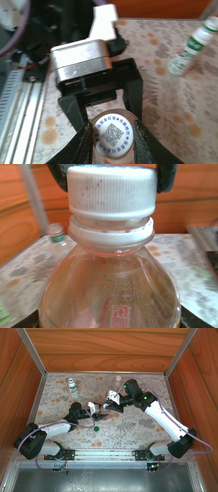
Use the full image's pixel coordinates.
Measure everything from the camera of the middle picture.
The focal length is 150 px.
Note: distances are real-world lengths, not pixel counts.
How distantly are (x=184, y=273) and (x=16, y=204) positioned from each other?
2.399 ft

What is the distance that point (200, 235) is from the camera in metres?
0.579

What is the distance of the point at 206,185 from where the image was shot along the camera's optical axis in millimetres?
560

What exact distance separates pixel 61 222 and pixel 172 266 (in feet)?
1.932

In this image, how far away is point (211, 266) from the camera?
0.418m

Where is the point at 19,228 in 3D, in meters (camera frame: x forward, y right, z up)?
(0.686, -0.424, 0.080)

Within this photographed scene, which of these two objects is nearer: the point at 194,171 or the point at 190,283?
the point at 190,283

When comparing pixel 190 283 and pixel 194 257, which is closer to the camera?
pixel 190 283

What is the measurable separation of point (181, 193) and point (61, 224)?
1.931 feet

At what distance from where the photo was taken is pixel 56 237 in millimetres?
408

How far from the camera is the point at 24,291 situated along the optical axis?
0.421 meters

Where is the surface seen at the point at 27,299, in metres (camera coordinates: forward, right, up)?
(0.392, -0.220, -0.146)

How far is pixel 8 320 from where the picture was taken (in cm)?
30.5

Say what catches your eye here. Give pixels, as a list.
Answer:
- amber bottle (109,295)
- white cap (111,190)

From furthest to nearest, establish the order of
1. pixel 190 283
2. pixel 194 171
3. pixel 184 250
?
pixel 194 171, pixel 184 250, pixel 190 283

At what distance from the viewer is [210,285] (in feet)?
1.186

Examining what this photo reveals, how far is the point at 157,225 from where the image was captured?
671 millimetres

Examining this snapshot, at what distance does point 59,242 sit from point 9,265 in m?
0.298
